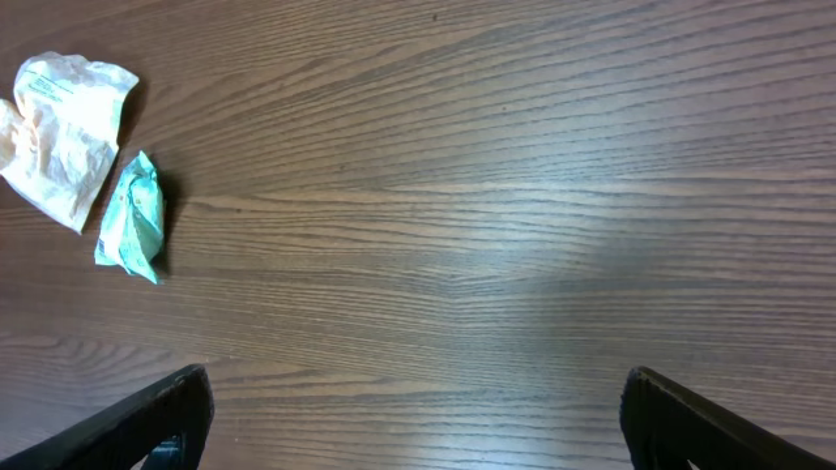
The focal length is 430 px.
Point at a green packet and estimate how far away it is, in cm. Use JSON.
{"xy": [128, 246], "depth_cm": 41.9}
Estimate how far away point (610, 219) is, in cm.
30.2
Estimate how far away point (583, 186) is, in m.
0.31
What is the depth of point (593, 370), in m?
0.31
